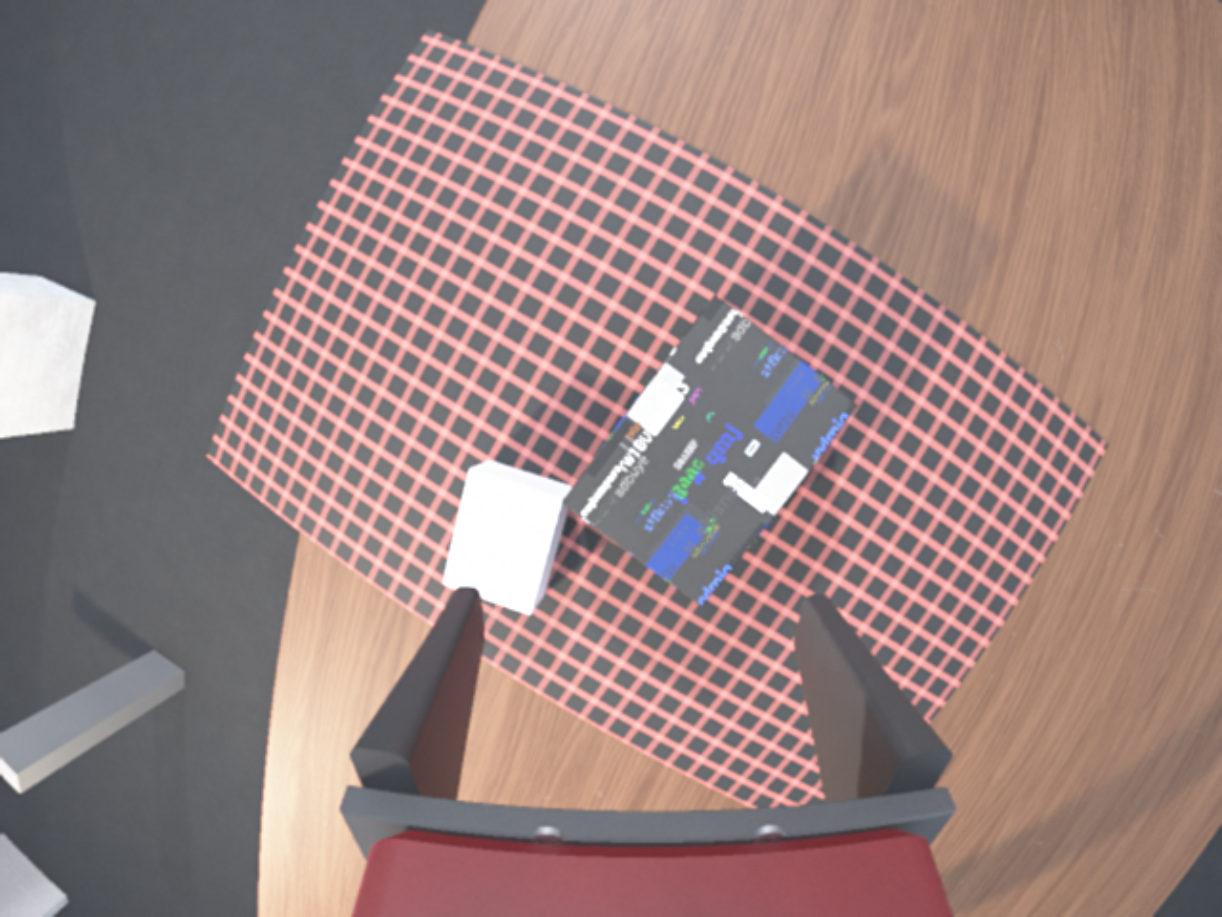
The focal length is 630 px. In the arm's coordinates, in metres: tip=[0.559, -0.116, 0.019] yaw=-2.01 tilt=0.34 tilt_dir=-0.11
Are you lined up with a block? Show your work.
Block: at (506, 535)
Going straight down, the gripper lands at: (659, 523)
Offset right in the picture ≈ -0.069 m
Offset up in the picture ≈ -0.015 m
Picture right, in the arm's axes = (cos(yaw), sin(yaw)) = (cos(-2.01), sin(-2.01)) = (-0.425, -0.905)
Picture up, in the arm's axes = (-sin(yaw), cos(yaw)) = (0.905, -0.425)
Move = offset right × picture right + offset up × picture up = -0.069 × (-0.425, -0.905) + (-0.015) × (0.905, -0.425) = (0.016, 0.069) m
New position = tip + move = (0.559, -0.116) + (0.016, 0.069) = (0.575, -0.047) m
Length of the move = √(0.016² + 0.069²) = 0.071 m
Lined up (within 0.02 m)? 0.071 ≥ 0.02, so no
